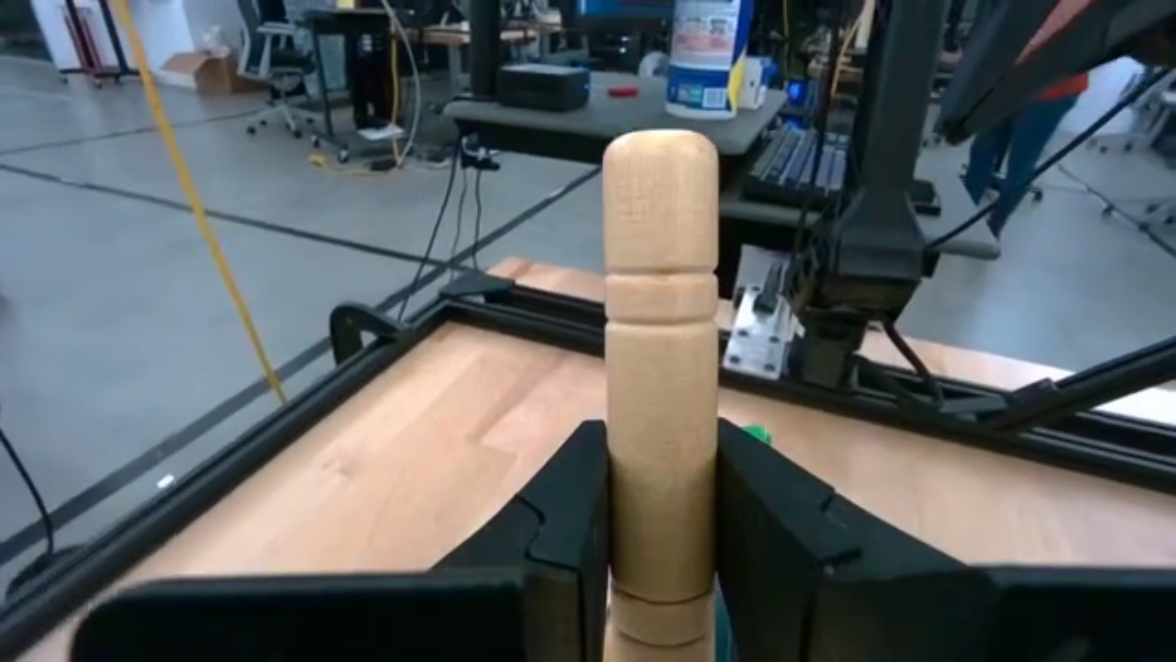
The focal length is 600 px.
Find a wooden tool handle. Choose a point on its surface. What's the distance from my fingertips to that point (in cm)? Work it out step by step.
Where the fingertips would meet: pixel (647, 440), depth ≈ 11.0 cm
Wooden tool handle: pixel (658, 162), depth ≈ 8.6 cm
Ahead = object depth - fingertip depth = 8.6 - 11.0 = -2.4 cm
Right of the fingertips ≈ -0.1 cm
Down from the fingertips ≈ -4.4 cm
Straight-line distance = √(ahead² + right² + down²) = √((-2.4)² + (-0.1)² + (-4.4)²) = 5.0 cm
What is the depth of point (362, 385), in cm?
50.2
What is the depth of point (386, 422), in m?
0.47
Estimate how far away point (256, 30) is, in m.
4.81
